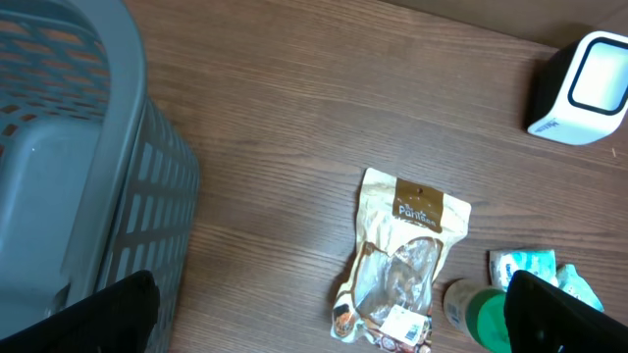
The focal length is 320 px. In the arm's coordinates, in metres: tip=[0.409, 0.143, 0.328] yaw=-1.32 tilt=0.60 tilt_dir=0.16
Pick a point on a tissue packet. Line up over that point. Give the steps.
Tissue packet: pixel (413, 219)
Where the gripper would land: (298, 238)
Gap right in the picture ≈ 0.145 m
Gap up in the picture ≈ 0.028 m
Picture right, in the arm's axes = (cos(yaw), sin(yaw)) = (cos(-1.32), sin(-1.32)) = (0.248, -0.969)
Picture up, in the arm's axes = (-sin(yaw), cos(yaw)) = (0.969, 0.248)
Move = gap right × picture right + gap up × picture up = 0.145 × (0.248, -0.969) + 0.028 × (0.969, 0.248) = (0.063, -0.134) m
Target = tip + move = (0.409, 0.143) + (0.063, -0.134) = (0.472, 0.009) m
Distance to move = √(0.063² + (-0.134)²) = 0.148 m
Lined up already (within 0.02 m)? 0.148 ≥ 0.02, so no
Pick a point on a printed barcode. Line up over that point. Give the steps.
Printed barcode: pixel (410, 334)
Where the gripper would land: (298, 238)
Gap right in the picture ≈ 0.139 m
Gap up in the picture ≈ -0.113 m
Picture right, in the arm's axes = (cos(yaw), sin(yaw)) = (cos(-1.32), sin(-1.32)) = (0.248, -0.969)
Picture up, in the arm's axes = (-sin(yaw), cos(yaw)) = (0.969, 0.248)
Move = gap right × picture right + gap up × picture up = 0.139 × (0.248, -0.969) + (-0.113) × (0.969, 0.248) = (-0.075, -0.163) m
Target = tip + move = (0.409, 0.143) + (-0.075, -0.163) = (0.334, -0.020) m
Distance to move = √((-0.075)² + (-0.163)²) = 0.179 m
Lined up already (within 0.02 m)? 0.179 ≥ 0.02, so no
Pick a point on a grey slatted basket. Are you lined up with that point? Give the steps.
Grey slatted basket: pixel (99, 165)
Where the gripper would land: (298, 238)
Gap right in the picture ≈ -0.101 m
Gap up in the picture ≈ 0.046 m
Picture right, in the arm's axes = (cos(yaw), sin(yaw)) = (cos(-1.32), sin(-1.32)) = (0.248, -0.969)
Picture up, in the arm's axes = (-sin(yaw), cos(yaw)) = (0.969, 0.248)
Move = gap right × picture right + gap up × picture up = -0.101 × (0.248, -0.969) + 0.046 × (0.969, 0.248) = (0.020, 0.109) m
Target = tip + move = (0.409, 0.143) + (0.020, 0.109) = (0.429, 0.252) m
Distance to move = √(0.020² + 0.109²) = 0.111 m
Lined up (within 0.02 m)? 0.111 ≥ 0.02, so no
